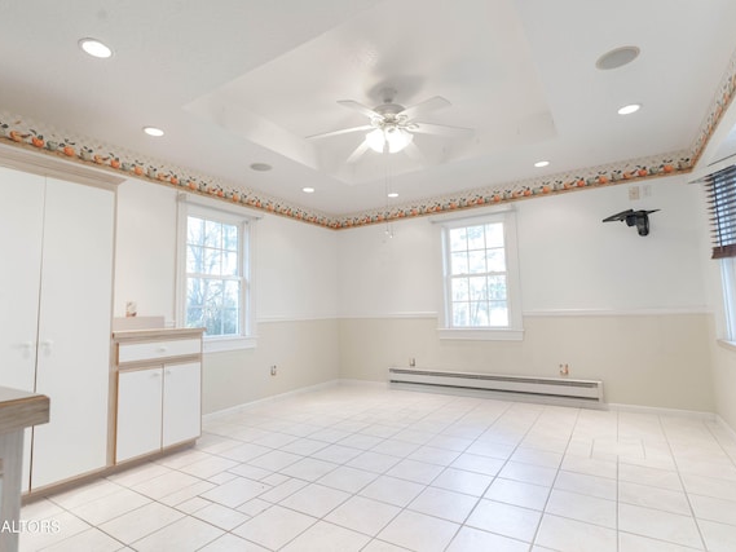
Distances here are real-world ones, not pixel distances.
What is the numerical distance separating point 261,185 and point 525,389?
373 cm

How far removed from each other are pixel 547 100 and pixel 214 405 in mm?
3986

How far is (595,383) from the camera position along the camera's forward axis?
409 centimetres

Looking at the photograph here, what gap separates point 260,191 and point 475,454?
142 inches

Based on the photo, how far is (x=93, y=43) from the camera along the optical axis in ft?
6.72

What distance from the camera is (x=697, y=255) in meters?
3.84

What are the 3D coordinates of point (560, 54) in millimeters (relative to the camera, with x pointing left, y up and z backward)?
(-1110, 1279, -2322)

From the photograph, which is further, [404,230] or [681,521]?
[404,230]

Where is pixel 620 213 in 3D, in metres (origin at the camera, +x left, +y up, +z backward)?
(-2.50, 0.62, -4.01)

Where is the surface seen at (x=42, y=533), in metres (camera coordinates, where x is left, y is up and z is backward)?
(1.67, -1.32, -1.98)

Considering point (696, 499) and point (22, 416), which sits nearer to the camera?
point (22, 416)

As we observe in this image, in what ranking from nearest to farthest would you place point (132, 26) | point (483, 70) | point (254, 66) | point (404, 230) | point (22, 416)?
point (22, 416) < point (132, 26) < point (254, 66) < point (483, 70) < point (404, 230)

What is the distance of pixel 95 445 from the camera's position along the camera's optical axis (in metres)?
2.54

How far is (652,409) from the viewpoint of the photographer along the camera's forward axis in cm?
393

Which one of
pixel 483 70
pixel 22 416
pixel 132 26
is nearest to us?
pixel 22 416

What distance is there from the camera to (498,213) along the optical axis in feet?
15.7

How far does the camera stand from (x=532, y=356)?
449 cm

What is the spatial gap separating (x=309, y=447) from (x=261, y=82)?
2.83 m

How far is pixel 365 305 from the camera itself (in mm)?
5712

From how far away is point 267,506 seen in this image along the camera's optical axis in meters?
2.25

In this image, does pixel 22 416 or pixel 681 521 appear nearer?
pixel 22 416

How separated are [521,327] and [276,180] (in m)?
3.22

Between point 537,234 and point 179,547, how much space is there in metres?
4.28
